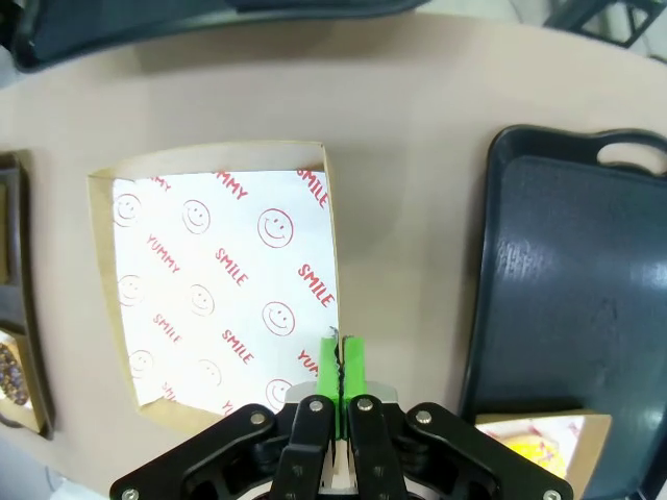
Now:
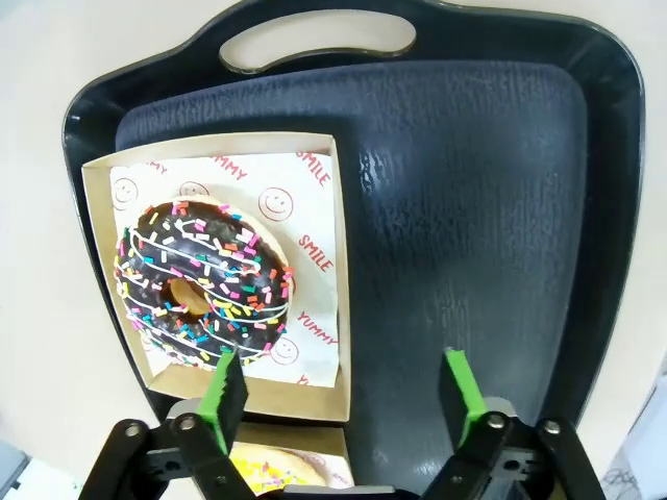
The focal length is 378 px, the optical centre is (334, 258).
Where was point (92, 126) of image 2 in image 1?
[502, 155]
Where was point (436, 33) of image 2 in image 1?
out of view
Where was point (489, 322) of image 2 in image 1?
out of view
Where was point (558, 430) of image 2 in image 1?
on the gripper
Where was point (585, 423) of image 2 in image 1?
out of view
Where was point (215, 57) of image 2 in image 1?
[598, 148]
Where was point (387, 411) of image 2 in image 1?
[612, 394]
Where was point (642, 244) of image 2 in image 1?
out of view
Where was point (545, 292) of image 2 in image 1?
out of view
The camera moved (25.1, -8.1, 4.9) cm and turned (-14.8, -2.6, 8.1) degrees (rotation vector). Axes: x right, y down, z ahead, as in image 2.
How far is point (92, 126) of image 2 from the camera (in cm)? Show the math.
In image 1: (502, 155)
Lens distortion: too large to triangulate
Depth ≈ 16.9 cm
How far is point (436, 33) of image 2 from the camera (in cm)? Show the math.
In image 1: out of view, so can't triangulate
Depth ≈ 13.2 cm
